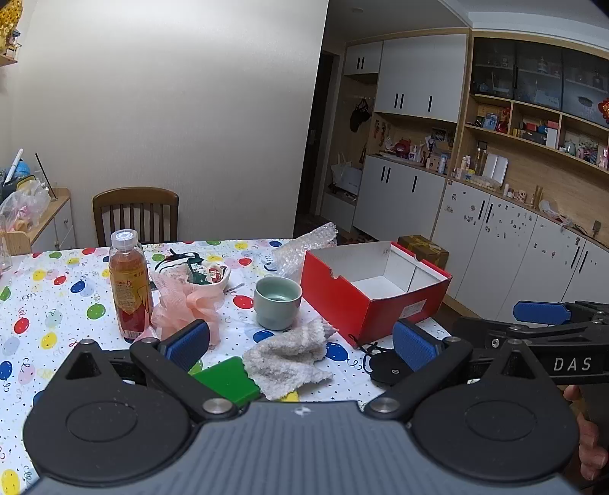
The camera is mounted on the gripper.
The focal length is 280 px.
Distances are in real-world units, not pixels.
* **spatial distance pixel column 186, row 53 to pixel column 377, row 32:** 7.4 feet
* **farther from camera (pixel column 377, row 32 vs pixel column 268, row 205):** Pixel column 377, row 32
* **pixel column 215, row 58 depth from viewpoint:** 3.6 feet
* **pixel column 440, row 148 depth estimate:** 7.6 feet
